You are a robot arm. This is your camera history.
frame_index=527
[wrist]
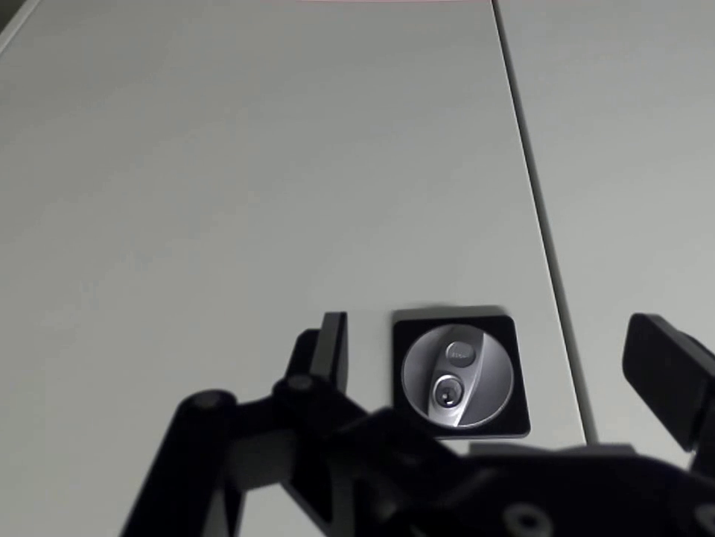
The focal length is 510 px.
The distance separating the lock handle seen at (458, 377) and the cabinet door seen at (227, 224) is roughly 9.6 inches.
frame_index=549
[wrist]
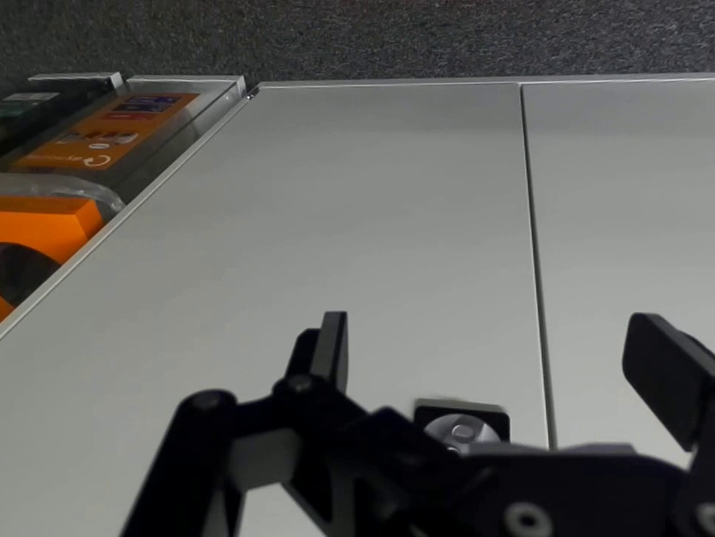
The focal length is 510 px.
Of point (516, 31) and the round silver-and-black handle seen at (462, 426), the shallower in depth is the round silver-and-black handle seen at (462, 426).
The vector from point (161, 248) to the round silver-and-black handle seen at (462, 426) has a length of 20.1 inches.
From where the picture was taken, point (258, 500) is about 17.0 inches away.
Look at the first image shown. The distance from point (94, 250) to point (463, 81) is 15.3 inches.
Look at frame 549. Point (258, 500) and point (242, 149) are 28.1 inches apart.
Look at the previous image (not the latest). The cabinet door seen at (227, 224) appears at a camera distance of 17.9 inches.
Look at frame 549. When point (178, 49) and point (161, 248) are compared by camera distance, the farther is point (178, 49).
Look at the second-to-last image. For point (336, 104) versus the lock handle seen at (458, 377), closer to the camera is the lock handle seen at (458, 377).
